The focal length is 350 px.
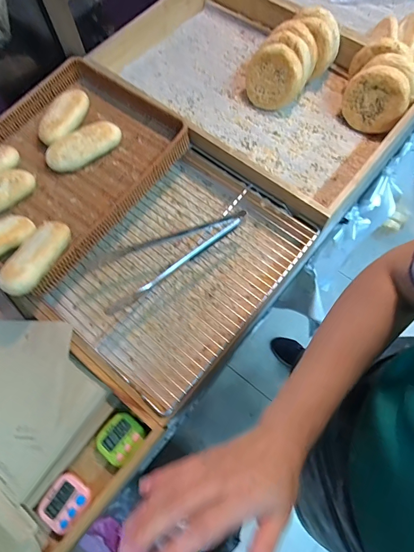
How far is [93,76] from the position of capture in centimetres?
73.6

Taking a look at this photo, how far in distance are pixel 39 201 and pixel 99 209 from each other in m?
0.116

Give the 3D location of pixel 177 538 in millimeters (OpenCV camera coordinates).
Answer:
(-22, 196, 261)

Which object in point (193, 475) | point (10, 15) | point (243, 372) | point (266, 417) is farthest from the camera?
point (243, 372)

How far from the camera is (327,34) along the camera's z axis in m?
0.728

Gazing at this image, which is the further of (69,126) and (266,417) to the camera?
(69,126)

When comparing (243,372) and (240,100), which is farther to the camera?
(243,372)

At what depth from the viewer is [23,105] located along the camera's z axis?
0.698 m

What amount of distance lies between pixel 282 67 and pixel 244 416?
112.2 centimetres

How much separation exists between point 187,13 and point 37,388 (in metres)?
0.981

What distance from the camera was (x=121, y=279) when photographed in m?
0.629

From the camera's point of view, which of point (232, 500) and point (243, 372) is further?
point (243, 372)

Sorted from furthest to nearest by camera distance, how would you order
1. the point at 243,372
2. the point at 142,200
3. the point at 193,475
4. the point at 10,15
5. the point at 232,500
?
1. the point at 243,372
2. the point at 10,15
3. the point at 142,200
4. the point at 193,475
5. the point at 232,500

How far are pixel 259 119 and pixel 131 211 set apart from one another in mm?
362

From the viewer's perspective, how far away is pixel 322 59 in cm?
77.2

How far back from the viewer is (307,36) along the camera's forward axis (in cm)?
72.0

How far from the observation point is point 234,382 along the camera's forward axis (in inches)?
52.83

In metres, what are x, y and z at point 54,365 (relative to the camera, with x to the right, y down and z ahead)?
(-0.238, 0.141, 0.548)

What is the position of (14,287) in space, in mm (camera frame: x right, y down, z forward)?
(-275, 17, 500)

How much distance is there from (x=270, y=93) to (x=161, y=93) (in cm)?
25.3

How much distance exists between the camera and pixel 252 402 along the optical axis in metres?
1.329

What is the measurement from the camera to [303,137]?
2.433 feet

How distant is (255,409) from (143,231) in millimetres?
937
